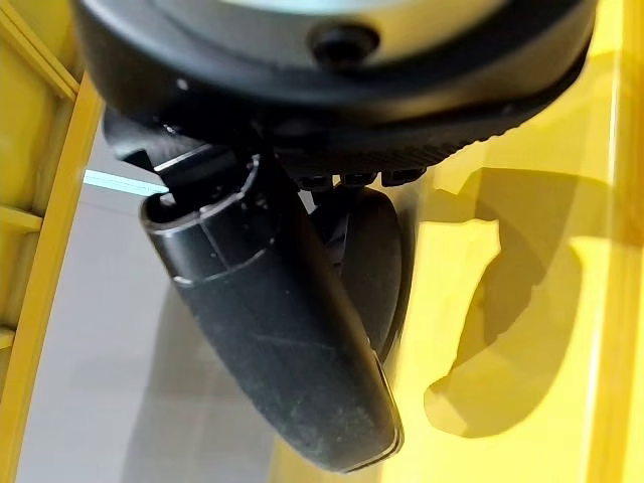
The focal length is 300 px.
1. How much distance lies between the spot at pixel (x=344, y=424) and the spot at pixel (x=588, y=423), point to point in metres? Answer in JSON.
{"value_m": 0.072}
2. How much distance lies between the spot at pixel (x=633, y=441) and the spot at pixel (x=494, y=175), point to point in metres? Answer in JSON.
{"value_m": 0.104}
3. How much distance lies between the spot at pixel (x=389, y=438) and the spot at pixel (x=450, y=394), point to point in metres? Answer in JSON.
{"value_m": 0.068}
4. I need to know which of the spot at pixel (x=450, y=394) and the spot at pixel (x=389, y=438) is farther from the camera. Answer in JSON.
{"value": "spot at pixel (x=450, y=394)"}
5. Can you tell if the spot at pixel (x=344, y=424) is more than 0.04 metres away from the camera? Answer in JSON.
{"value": true}
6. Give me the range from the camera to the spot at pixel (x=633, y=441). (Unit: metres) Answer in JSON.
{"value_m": 0.081}
